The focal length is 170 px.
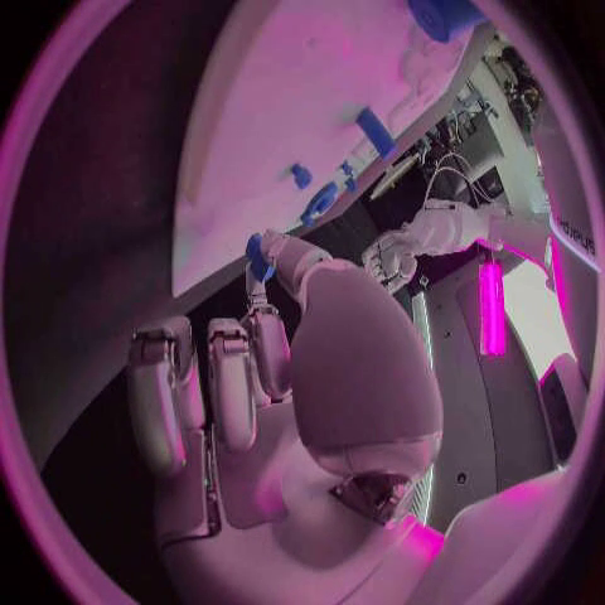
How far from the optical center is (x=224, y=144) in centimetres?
6.1

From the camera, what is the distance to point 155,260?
0.343 feet

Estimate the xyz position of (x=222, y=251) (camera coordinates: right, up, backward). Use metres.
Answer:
(-0.084, 0.046, -0.179)

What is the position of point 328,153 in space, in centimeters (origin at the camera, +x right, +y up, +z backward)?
(3.2, 12.1, -14.7)

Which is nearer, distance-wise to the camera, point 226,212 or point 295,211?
point 226,212

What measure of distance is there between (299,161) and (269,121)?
0.06m

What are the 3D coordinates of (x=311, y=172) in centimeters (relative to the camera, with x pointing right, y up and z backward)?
(1.6, 11.3, -16.5)

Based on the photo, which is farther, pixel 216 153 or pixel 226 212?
pixel 226 212

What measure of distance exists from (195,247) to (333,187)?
22.5 cm

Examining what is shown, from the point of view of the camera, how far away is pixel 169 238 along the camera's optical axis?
102 millimetres

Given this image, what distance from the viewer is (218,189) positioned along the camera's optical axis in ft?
0.28

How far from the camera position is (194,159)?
6.2 centimetres

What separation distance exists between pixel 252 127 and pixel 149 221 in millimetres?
74

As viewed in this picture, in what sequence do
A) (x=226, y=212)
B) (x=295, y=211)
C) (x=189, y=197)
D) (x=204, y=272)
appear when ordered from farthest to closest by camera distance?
(x=295, y=211) > (x=204, y=272) > (x=226, y=212) > (x=189, y=197)

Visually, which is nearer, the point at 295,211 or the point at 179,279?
the point at 179,279

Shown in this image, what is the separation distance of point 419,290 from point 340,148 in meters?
3.46

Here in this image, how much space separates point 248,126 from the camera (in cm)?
6.1

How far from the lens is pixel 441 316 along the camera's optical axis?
1.96 m

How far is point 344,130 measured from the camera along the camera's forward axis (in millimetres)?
119

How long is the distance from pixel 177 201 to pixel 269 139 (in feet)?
0.20

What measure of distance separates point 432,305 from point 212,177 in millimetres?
3152

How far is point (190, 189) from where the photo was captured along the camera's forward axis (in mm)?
74

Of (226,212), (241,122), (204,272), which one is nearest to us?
(241,122)
